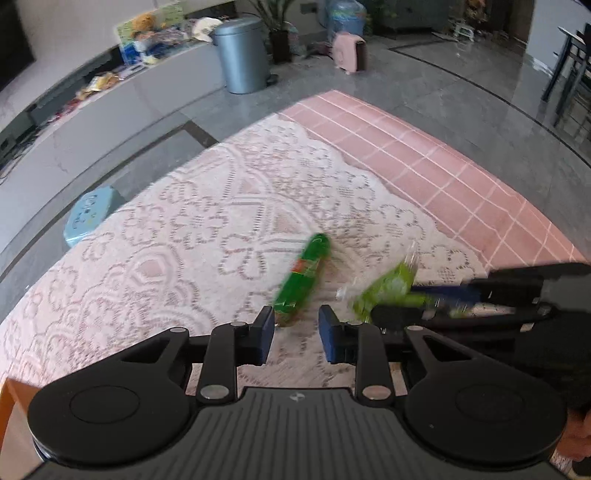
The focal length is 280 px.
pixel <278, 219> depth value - 0.271 m
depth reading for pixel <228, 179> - 0.311 m
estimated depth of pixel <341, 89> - 1.216 m
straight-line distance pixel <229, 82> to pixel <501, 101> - 1.637 m
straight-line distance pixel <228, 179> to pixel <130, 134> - 1.269 m
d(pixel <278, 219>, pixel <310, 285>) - 0.081 m
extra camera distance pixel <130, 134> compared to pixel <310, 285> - 0.942 m
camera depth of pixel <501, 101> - 1.192 m
